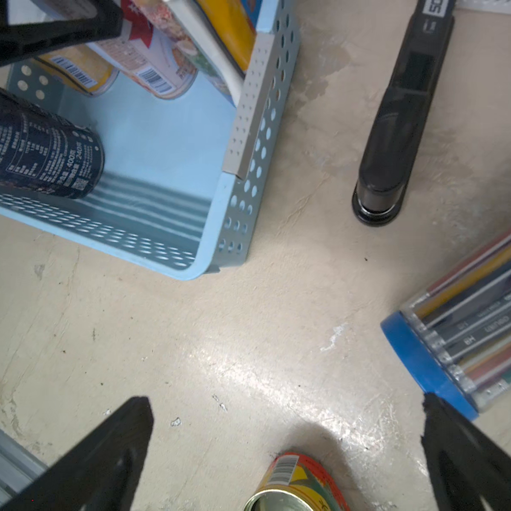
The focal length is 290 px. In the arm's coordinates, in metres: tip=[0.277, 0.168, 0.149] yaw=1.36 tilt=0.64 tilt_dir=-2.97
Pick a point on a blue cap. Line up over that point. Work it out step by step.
Blue cap: pixel (416, 357)
Where the gripper would land: (334, 344)
Gap right in the picture: about 0.051 m
Gap up in the picture: about 0.007 m, ignoring height (the point only appears below the landing spot because of the viewpoint)
Picture right, in the arm's axes = (cos(yaw), sin(yaw)) = (cos(1.36), sin(1.36)) = (0.209, 0.978)
Picture up, in the arm's axes = (-sin(yaw), cos(yaw)) = (-0.978, 0.209)
Move = gap right * picture right + gap up * picture up = 0.051 * (0.209, 0.978) + 0.007 * (-0.978, 0.209) = (0.004, 0.051) m
New position = tip + move = (0.277, 0.168) + (0.004, 0.051) = (0.281, 0.219) m
Length of the move = sqrt(0.004^2 + 0.051^2) = 0.051 m
Already lined up (within 0.02 m)? 0.051 >= 0.02, so no
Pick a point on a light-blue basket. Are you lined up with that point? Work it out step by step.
Light-blue basket: pixel (169, 211)
Where the gripper would land: (334, 344)
Gap right in the picture: about -0.157 m
Gap up in the picture: about 0.109 m
Picture right, in the arm's axes = (cos(yaw), sin(yaw)) = (cos(1.36), sin(1.36)) = (0.209, 0.978)
Picture up, in the arm's axes = (-sin(yaw), cos(yaw)) = (-0.978, 0.209)
Move = gap right * picture right + gap up * picture up = -0.157 * (0.209, 0.978) + 0.109 * (-0.978, 0.209) = (-0.139, -0.131) m
New position = tip + move = (0.277, 0.168) + (-0.139, -0.131) = (0.138, 0.037) m
Length of the move = sqrt((-0.139)^2 + (-0.131)^2) = 0.191 m
Lined up (within 0.02 m)? 0.191 >= 0.02, so no
